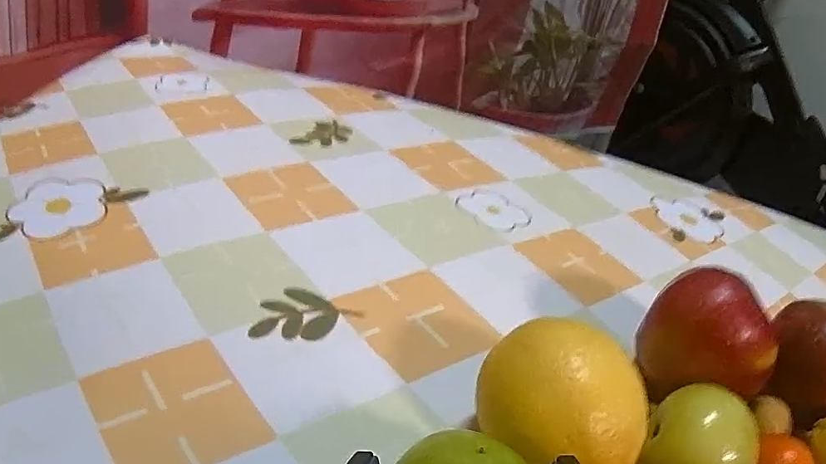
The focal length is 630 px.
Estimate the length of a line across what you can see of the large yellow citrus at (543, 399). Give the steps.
True size ≈ 5.6 cm
Edges: (475, 394), (647, 407)
Apparent size = √((647 − 475)² + (407 − 394)²) = 172 px
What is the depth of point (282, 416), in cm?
20.8
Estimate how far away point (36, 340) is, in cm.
19.9
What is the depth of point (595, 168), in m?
0.436
